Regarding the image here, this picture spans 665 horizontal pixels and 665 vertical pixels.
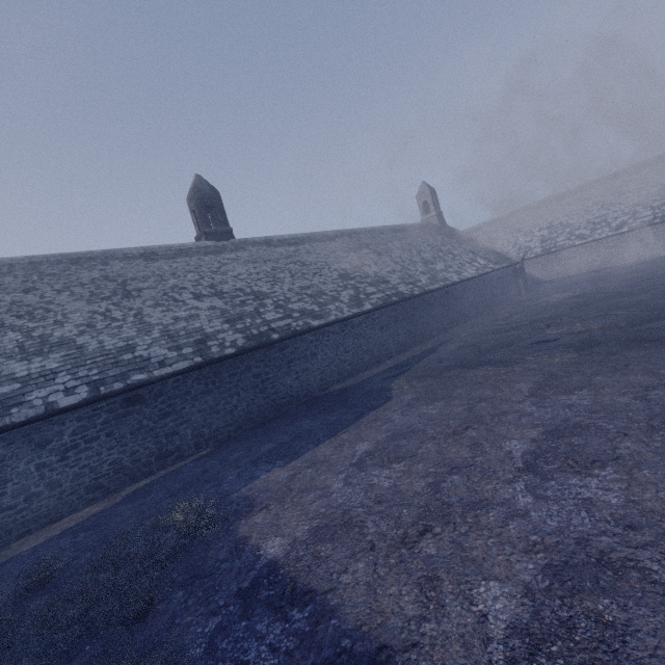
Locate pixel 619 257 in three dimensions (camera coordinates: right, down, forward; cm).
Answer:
(2700, -708, 3125)

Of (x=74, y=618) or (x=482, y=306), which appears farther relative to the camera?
(x=482, y=306)

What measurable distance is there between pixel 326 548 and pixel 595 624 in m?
3.23

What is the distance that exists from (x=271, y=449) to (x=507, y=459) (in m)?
6.27

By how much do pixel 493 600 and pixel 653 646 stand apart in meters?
1.25

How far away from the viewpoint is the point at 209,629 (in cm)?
418

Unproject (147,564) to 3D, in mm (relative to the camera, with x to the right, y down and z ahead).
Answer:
(-3059, 3830, 5484)

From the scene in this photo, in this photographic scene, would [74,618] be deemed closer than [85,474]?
Yes

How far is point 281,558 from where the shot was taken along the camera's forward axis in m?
5.07

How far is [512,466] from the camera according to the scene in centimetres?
570

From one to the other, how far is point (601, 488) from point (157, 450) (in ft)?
36.4

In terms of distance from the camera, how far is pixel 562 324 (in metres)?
14.5

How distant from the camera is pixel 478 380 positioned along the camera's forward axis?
1046 cm

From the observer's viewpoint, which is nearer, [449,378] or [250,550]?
[250,550]

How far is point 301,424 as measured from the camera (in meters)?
11.2

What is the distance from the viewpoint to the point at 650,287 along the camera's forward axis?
1705 centimetres

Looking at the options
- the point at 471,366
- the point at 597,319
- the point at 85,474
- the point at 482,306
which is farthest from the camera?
the point at 482,306

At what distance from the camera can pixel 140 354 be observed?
11.2 metres

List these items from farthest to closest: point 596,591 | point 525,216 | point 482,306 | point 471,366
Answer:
1. point 525,216
2. point 482,306
3. point 471,366
4. point 596,591

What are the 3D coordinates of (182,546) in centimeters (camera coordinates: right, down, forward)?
(-265, 377, 588)

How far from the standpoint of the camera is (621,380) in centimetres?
768

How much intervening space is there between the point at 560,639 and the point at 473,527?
1602 millimetres

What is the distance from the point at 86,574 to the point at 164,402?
18.7 ft
